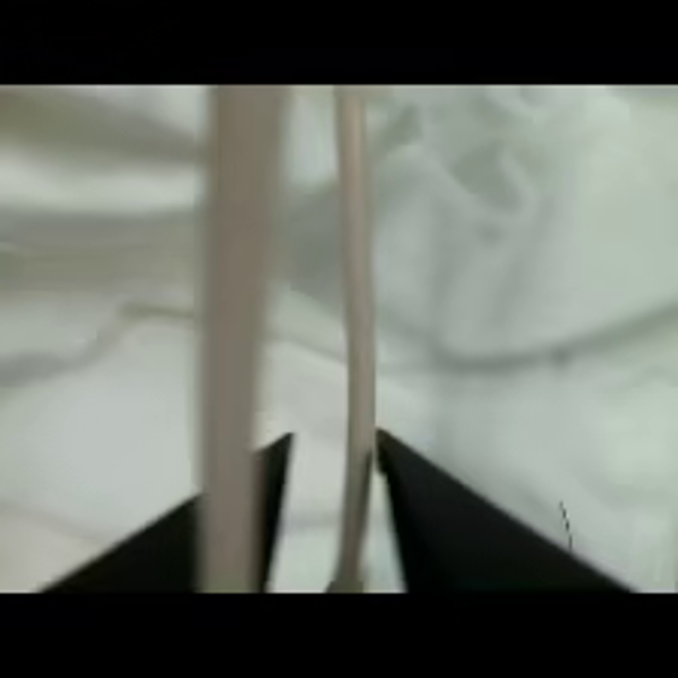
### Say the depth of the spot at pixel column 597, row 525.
Looks like 31.6 centimetres.

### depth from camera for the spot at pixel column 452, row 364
The spot at pixel column 452, row 364 sits about 30.6 centimetres away.

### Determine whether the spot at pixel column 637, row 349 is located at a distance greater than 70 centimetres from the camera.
no

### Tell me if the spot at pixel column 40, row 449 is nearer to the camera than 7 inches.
no

